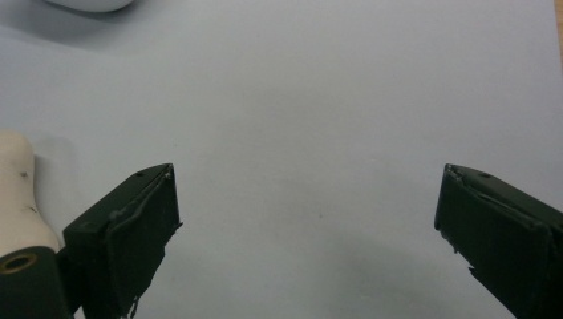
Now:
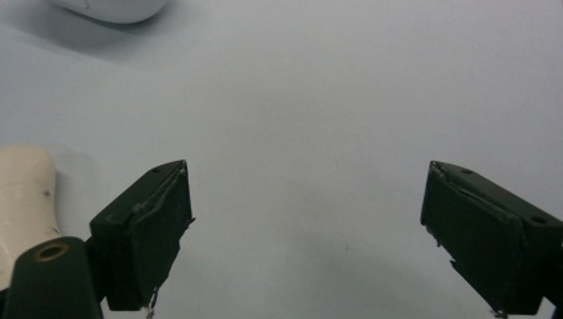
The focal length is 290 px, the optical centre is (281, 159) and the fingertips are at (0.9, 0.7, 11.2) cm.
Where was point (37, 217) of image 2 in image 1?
[13, 196]
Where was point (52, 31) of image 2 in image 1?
[32, 23]
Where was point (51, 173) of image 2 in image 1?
[29, 156]
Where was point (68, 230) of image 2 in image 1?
[49, 211]
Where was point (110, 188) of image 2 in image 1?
[90, 169]
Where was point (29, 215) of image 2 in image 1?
[3, 194]
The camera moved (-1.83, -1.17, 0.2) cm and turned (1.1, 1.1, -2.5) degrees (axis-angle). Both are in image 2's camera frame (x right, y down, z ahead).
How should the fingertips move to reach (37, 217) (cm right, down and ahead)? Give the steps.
Match in image 1: (13, 196)
Lens distortion: small
Without the rotation = (13, 196) rotated by (-1.1, -1.1, 2.5) degrees = (0, 190)
Parallax in x = 0 − 37 = -37 px
Pixels from centre = 0 − 281 = -281 px
Depth = (focal length × move right − pixels from centre × move ahead) ÷ parallax = (290 × (-1.83) − (-281) × 0.2) ÷ (-37) = (-530.7 − (-56.2)) ÷ (-37) = -474.5 ÷ (-37) = 12.8 cm
Right of the camera = (x − centre x) × depth ÷ focal length = (37 − 281) × 12.8 ÷ 290 = -10.8 cm
Down from the camera = (y − centre y) × depth ÷ focal length = (217 − 159) × 12.8 ÷ 290 = 2.6 cm
From the fingertips = (right, down, depth) − fingertips = (-10.8, 2.6, 12.8) − (0.9, 0.7, 11.2) = (-11.7, 1.9, 1.6) cm
Between the fingers? no
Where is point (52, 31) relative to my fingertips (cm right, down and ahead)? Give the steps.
Match in image 1: (32, 23)
Lens distortion: small
Without the rotation = (32, 23) rotated by (-1.1, -1.1, 2.5) degrees = (31, 17)
Parallax in x = 31 − 52 = -21 px
Pixels from centre = 31 − 281 = -250 px
Depth = (focal length × move right − pixels from centre × move ahead) ÷ parallax = (290 × (-1.83) − (-250) × 0.2) ÷ (-21) = (-530.7 − (-50)) ÷ (-21) = -480.7 ÷ (-21) = 22.9 cm
Right of the camera ≈ -18.3 cm
Down from the camera ≈ -10.2 cm
From the fingertips = (right, down, depth) − fingertips = (-18.3, -10.2, 22.9) − (0.9, 0.7, 11.2) = (-19.2, -10.9, 11.7) cm
Between the fingers? no
